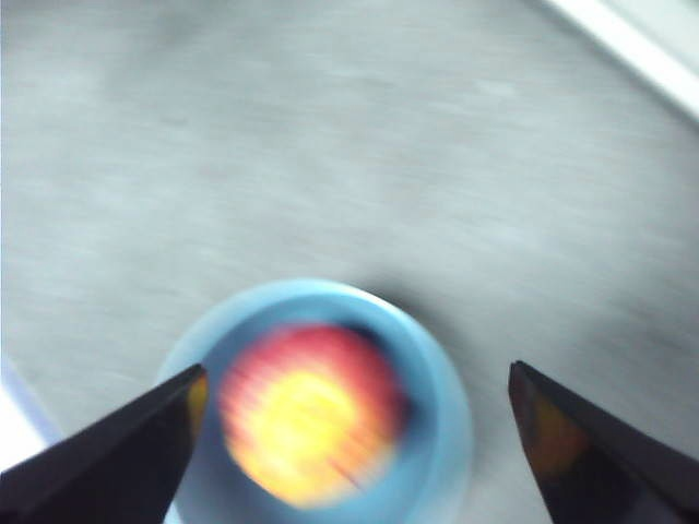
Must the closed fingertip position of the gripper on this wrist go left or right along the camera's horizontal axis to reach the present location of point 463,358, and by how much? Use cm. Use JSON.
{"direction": "right", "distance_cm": 5.4}

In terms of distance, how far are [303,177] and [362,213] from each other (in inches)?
1.59

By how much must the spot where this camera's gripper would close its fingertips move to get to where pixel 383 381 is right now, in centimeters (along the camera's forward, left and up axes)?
(7.8, -0.9, -2.0)

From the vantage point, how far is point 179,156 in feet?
0.94

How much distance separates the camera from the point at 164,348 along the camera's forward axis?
0.26 metres

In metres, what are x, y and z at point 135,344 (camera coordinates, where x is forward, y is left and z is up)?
(0.263, 0.118, -0.045)

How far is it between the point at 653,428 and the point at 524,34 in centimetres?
23.1

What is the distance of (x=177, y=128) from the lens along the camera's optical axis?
292 mm

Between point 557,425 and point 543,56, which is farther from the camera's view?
point 543,56

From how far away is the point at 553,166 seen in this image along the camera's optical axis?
10.96 inches

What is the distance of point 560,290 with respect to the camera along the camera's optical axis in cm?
26.3

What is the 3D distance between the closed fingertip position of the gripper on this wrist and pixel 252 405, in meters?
0.09

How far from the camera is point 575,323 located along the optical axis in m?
0.26

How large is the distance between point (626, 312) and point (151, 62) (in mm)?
309

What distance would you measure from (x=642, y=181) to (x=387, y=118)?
14.7 centimetres

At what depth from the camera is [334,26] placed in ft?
1.00

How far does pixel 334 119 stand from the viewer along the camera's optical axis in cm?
29.0

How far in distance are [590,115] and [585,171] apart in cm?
3.5

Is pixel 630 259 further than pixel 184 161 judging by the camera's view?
No

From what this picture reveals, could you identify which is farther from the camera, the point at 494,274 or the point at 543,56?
the point at 543,56

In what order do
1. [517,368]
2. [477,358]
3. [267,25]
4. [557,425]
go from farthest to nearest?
[267,25], [477,358], [517,368], [557,425]

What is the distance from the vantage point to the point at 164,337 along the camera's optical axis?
10.37 inches

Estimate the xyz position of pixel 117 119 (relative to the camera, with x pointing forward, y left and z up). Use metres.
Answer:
(0.295, 0.144, 0.084)

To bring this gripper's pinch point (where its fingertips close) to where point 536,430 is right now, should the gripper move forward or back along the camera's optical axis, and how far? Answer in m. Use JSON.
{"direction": "back", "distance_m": 0.017}

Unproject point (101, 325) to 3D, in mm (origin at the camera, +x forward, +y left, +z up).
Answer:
(266, 138, -35)

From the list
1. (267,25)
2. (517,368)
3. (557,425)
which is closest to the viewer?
(557,425)

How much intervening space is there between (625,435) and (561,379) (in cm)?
18.0
